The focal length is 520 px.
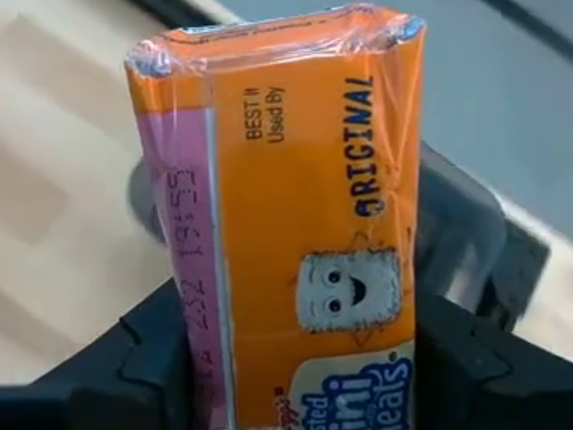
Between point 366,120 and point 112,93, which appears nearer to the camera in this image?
point 366,120

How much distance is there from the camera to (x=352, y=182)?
67 millimetres

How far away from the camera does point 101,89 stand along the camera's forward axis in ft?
1.18

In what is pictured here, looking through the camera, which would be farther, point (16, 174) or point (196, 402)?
point (16, 174)

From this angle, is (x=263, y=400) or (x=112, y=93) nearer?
(x=263, y=400)

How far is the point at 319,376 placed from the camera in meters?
0.07

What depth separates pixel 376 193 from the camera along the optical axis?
0.223 ft

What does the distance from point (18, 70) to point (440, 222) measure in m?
0.32

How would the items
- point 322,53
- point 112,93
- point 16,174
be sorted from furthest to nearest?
point 112,93 → point 16,174 → point 322,53

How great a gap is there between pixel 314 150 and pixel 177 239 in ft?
0.07

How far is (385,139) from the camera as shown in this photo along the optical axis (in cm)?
6.7

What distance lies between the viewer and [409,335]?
0.238 feet

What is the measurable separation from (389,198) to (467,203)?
0.33 meters

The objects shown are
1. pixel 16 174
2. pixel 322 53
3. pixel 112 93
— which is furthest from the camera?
pixel 112 93

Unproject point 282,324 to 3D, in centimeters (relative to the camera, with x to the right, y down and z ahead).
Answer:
(-0.1, 1.5, 7.1)

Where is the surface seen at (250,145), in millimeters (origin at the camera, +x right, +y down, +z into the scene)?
(-5, -9, 66)

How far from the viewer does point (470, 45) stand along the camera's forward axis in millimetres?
1483

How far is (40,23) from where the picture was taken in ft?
1.17

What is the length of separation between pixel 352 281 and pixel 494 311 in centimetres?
34.6

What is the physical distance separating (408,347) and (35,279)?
0.31 metres

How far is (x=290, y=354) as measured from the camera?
2.83 inches

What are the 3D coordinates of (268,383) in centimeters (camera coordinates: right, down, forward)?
(-0.3, 2.3, 7.3)

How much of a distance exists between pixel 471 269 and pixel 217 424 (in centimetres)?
34.0
